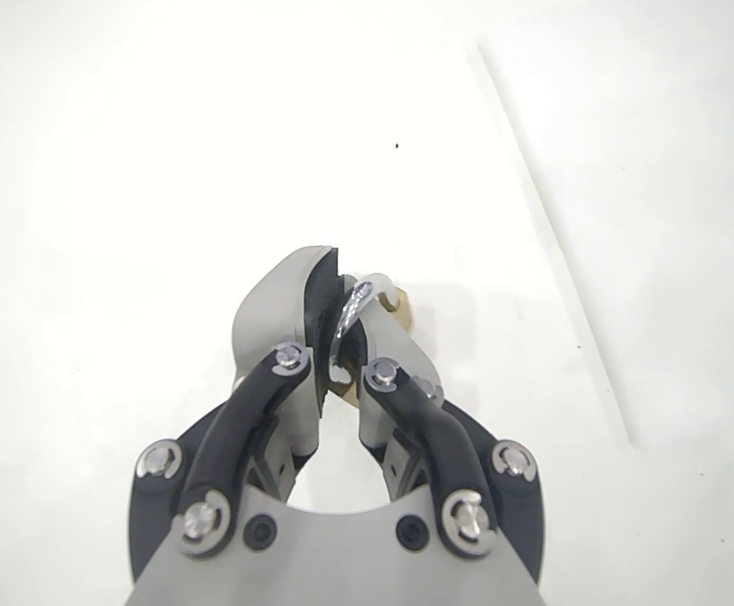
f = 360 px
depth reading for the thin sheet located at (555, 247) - 16 centimetres
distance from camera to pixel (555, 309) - 16 centimetres
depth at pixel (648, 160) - 16 centimetres
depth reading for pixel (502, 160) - 16 centimetres
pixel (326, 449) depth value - 17 centimetres
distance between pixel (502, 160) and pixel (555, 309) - 7 centimetres
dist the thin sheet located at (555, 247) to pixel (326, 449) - 14 centimetres
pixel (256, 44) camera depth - 17 centimetres
